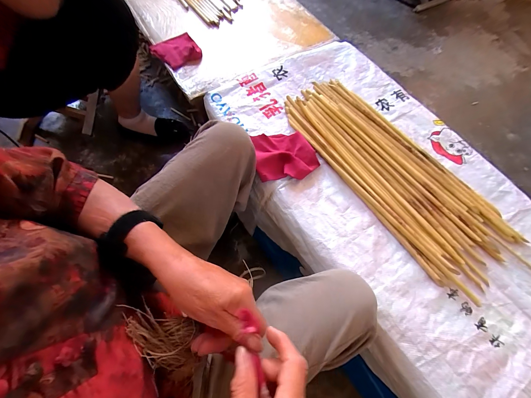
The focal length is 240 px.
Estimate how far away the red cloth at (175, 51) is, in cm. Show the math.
Edges: (154, 55), (194, 40)
Physical size: about 13.1 cm
Apparent size = sqrt((194 - 154)^2 + (55 - 40)^2) = 43 px
Depth = focal length * physical size / apparent size = 240 * 13.1 / 43 = 73.1 cm
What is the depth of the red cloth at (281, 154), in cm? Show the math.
Edges: (256, 158), (318, 159)
Physical size: about 13.6 cm
Apparent size = sqrt((318 - 256)^2 + (159 - 158)^2) = 62 px
Depth = focal length * physical size / apparent size = 240 * 13.6 / 62 = 52.6 cm
